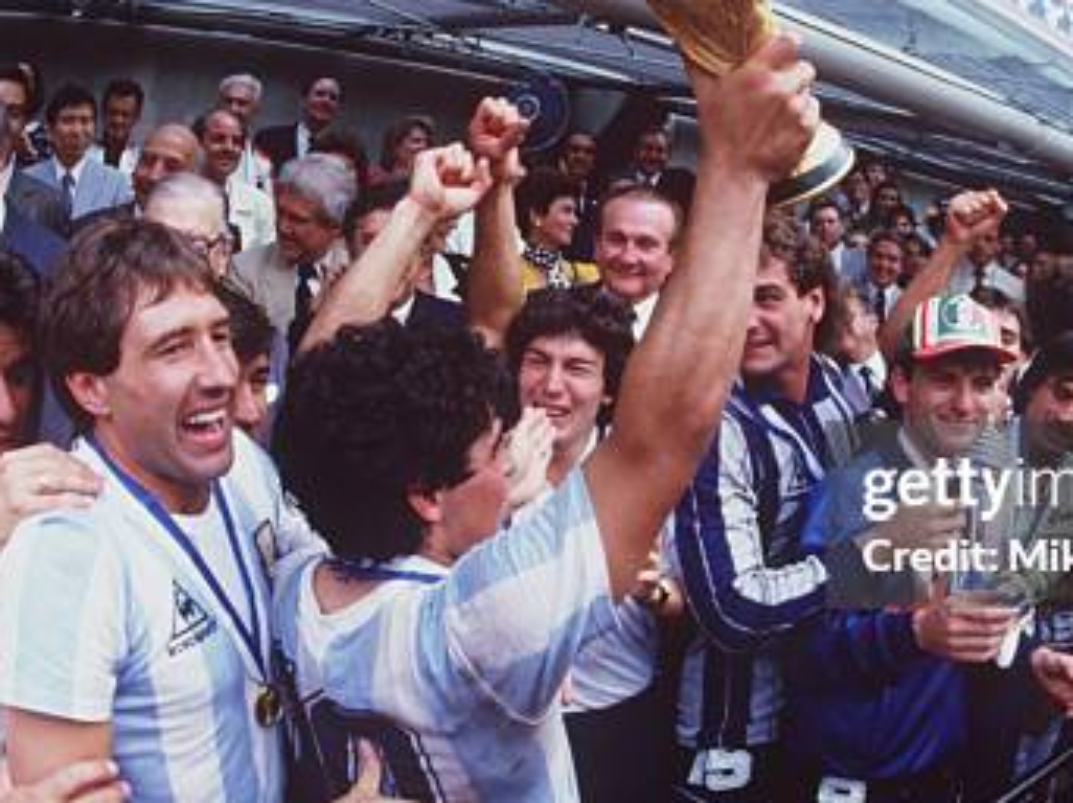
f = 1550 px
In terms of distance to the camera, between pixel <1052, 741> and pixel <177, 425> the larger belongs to pixel <1052, 741>.
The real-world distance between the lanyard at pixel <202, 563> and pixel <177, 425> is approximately 15 cm.
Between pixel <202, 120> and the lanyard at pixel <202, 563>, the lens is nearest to the lanyard at pixel <202, 563>.
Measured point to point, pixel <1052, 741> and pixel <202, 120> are 141 cm apart.
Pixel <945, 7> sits 201 cm from the camera.
